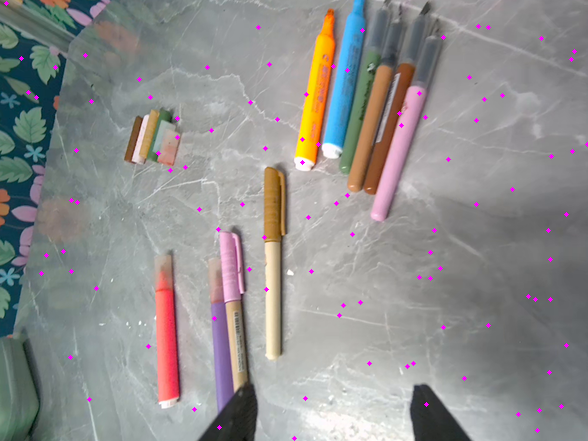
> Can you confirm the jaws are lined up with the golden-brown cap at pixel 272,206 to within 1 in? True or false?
false
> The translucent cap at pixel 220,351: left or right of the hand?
That's left.
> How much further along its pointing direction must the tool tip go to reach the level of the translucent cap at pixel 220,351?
I'd say 4.0 in.
